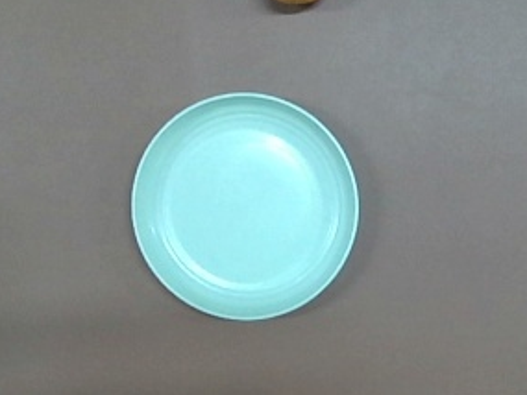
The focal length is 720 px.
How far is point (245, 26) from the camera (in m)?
0.620
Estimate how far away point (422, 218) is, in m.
0.643
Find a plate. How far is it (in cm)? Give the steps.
Pixel: (243, 200)
Opposite edges: (165, 126), (326, 286)
Span in the image = √((326 - 165)² + (286 - 126)²) = 227 px
Physical span ≈ 19.7 cm
Distance = focal length × physical span / span in the image = 720 × 19.7 / 227 = 62.5 cm
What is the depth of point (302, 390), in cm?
67.0
